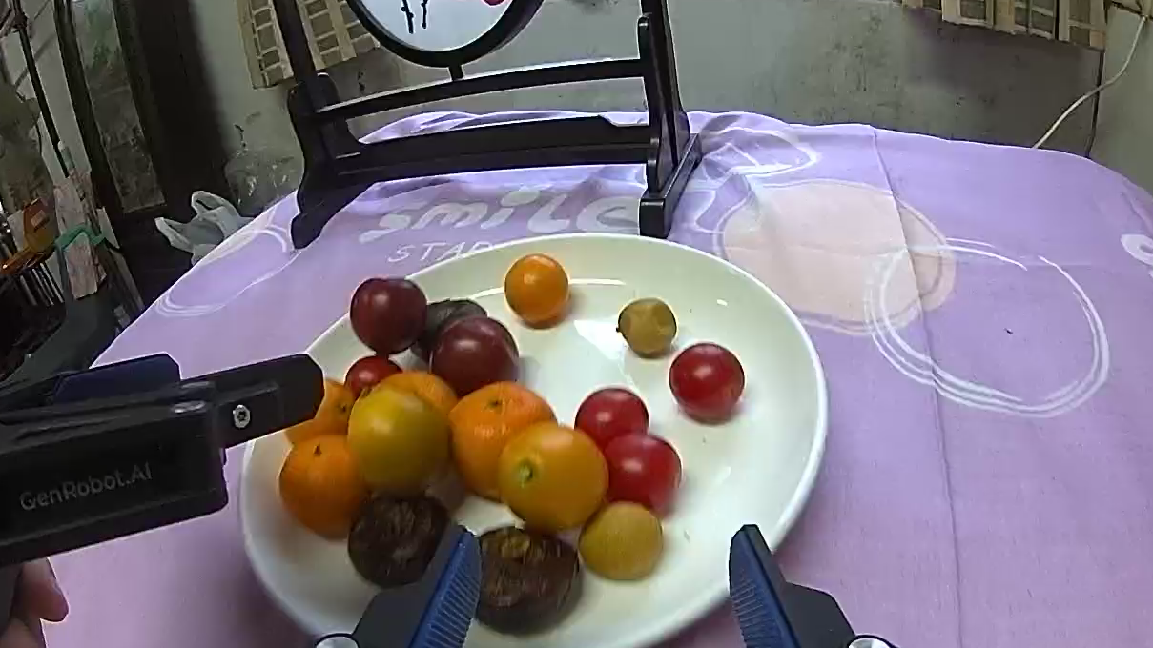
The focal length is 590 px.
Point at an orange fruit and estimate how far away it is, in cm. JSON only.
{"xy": [494, 414], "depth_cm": 21.7}
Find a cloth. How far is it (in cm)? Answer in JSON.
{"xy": [1071, 470], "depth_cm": 19.3}
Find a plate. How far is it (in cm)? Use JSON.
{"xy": [748, 470], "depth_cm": 22.1}
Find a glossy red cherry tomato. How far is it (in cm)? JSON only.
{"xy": [610, 414], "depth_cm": 22.9}
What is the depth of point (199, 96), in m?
1.164
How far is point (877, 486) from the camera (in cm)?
21.5
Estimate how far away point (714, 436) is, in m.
0.241
